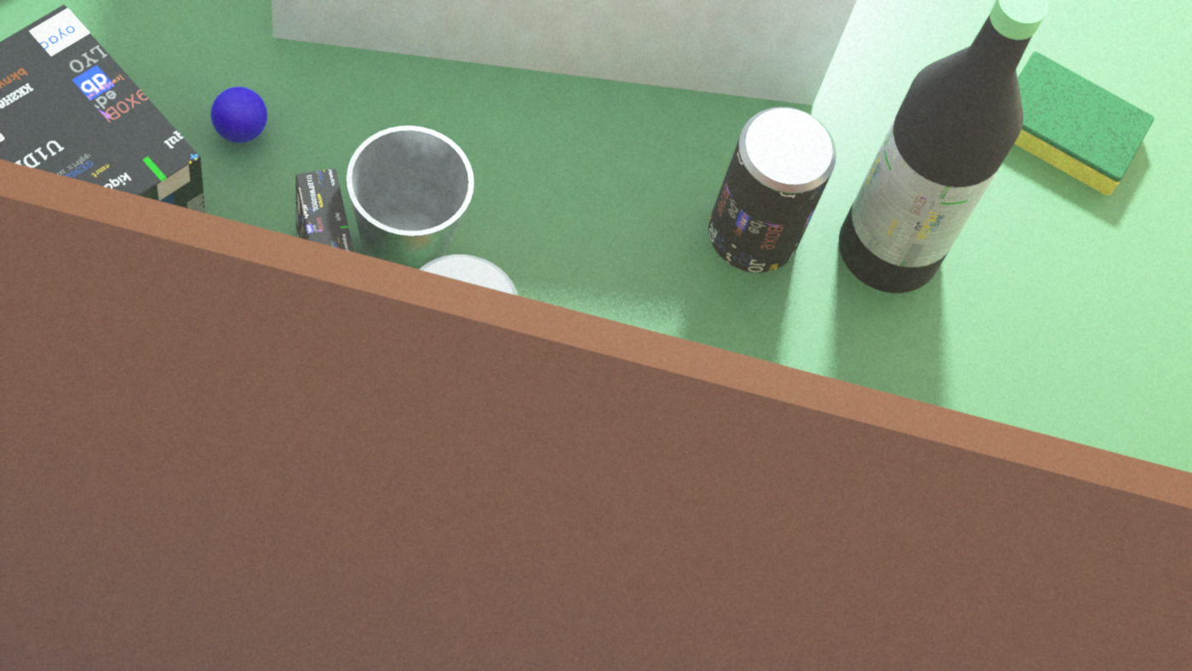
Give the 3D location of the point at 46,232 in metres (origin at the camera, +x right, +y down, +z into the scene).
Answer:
(-0.285, -0.053, 1.039)

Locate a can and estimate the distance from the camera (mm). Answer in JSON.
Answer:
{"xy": [771, 189], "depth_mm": 1316}

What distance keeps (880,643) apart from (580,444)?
28.8 cm

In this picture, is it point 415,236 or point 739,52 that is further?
point 739,52

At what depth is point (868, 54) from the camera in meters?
1.518

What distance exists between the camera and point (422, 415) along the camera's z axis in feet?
3.723

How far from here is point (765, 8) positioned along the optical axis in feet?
4.554

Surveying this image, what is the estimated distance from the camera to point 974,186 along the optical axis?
129.9cm

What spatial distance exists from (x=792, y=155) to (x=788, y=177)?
17mm

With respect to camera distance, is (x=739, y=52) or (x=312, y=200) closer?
(x=312, y=200)

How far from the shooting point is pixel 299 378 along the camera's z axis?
112.8 cm

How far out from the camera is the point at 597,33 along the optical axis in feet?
4.680

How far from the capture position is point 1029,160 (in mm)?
1495

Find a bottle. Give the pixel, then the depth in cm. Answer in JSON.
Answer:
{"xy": [940, 155], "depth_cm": 126.9}

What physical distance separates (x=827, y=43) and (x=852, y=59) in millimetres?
100

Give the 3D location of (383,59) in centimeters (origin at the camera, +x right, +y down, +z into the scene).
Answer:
(-15.5, -20.1, 146.0)

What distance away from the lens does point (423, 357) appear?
1.068 metres

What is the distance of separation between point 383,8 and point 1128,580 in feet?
2.133
